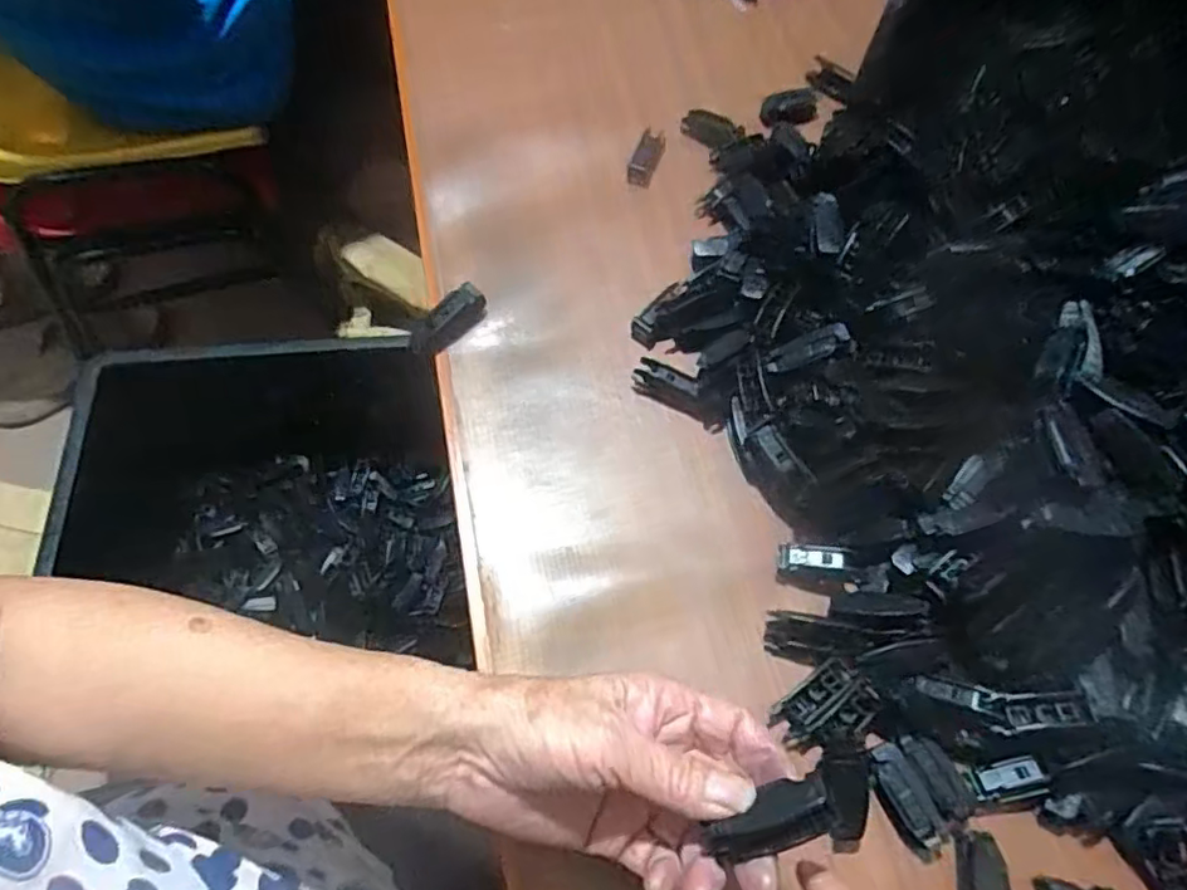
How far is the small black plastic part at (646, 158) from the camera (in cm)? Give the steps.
Edge pixels: (657, 132), (633, 185)
Actual size ≈ 4.4 cm
Size in the image = √((657 − 633)² + (185 − 132)²) = 58 px
Focal length ≈ 720 px
Depth = focal length × actual size / size in the image = 720 × 4.4 / 58 = 54.6 cm
